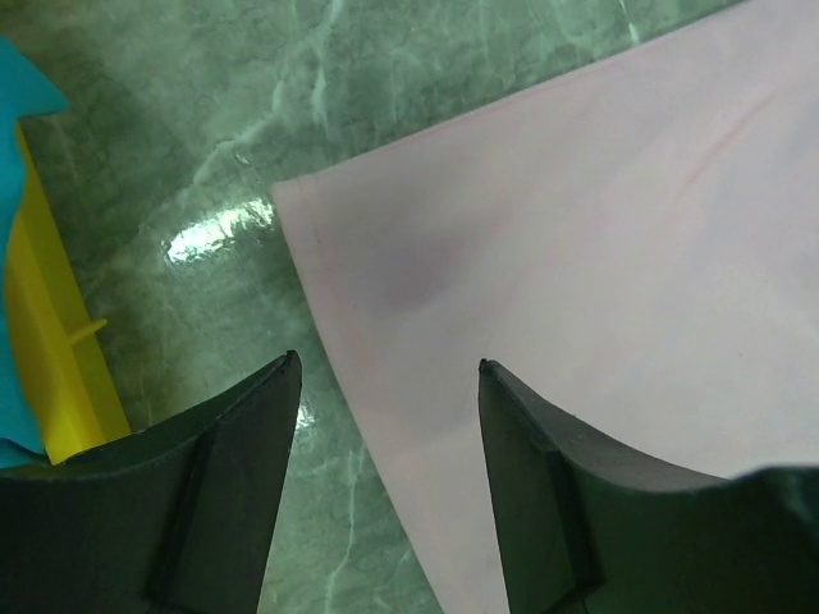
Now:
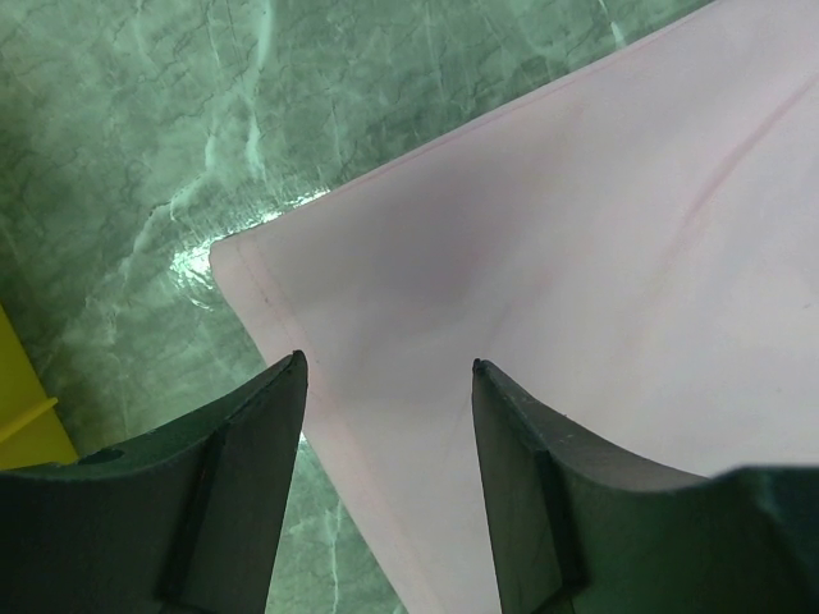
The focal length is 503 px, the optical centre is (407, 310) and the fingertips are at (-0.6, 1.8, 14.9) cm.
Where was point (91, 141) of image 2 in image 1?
[165, 72]
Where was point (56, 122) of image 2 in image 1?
[133, 50]
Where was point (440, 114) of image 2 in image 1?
[485, 84]
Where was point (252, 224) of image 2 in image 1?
[310, 167]
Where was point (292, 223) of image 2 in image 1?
[347, 169]
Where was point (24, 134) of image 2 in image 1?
[100, 59]
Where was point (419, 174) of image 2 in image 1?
[462, 136]
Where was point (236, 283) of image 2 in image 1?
[292, 221]
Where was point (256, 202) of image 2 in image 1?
[316, 146]
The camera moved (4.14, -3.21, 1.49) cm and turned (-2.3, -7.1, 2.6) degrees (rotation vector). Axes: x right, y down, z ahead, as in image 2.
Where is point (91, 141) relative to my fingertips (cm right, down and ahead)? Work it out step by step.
Match in image 1: (165, 72)
Lens distortion: small
Corrected for the turn = (165, 72) rotated by (2.3, 7.1, -2.6) degrees = (224, 69)
Shift in x = 224 - 91 = 133 px
Pixels from centre = 224 - 407 = -183 px
Depth = (focal length * move right - pixels from centre * move ahead) / shift = (503 * 4.14 - (-183) * 1.49) / 133 = (2082.42 - (-272.67)) / 133 = 2355.09 / 133 = 17.7 cm
Right of the camera ≈ -11.3 cm
Down from the camera ≈ -6.0 cm
Offset = (right, down, depth) - fingertips = (-11.3, -6.0, 17.7) - (-0.6, 1.8, 14.9) = (-10.7, -7.8, 2.8) cm
Between the fingers? no
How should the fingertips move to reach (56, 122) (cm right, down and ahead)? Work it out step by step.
Match in image 1: (133, 50)
Lens distortion: small
Corrected for the turn = (133, 50) rotated by (2.3, 7.1, -2.6) degrees = (193, 51)
Shift in x = 193 - 56 = 137 px
Pixels from centre = 193 - 407 = -214 px
Depth = (focal length * move right - pixels from centre * move ahead) / shift = (503 * 4.14 - (-214) * 1.49) / 137 = (2082.42 - (-318.86)) / 137 = 2401.28 / 137 = 17.5 cm
Right of the camera ≈ -12.4 cm
Down from the camera ≈ -6.7 cm
Offset = (right, down, depth) - fingertips = (-12.4, -6.7, 17.5) - (-0.6, 1.8, 14.9) = (-11.8, -8.5, 2.6) cm
Between the fingers? no
